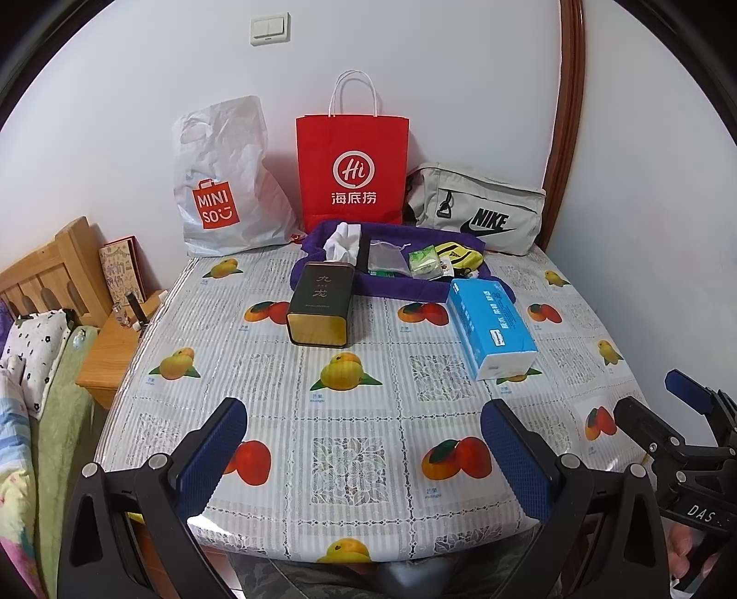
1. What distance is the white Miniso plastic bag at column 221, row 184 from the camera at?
42.1 cm
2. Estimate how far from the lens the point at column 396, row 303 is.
46.0 cm
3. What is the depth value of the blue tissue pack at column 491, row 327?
34.7 cm
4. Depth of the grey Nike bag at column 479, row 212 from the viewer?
56.1 cm
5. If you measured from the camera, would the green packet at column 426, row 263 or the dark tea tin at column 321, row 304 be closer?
the dark tea tin
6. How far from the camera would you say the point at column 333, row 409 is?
31.6 cm
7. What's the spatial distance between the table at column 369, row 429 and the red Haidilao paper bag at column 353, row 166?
48.7 cm
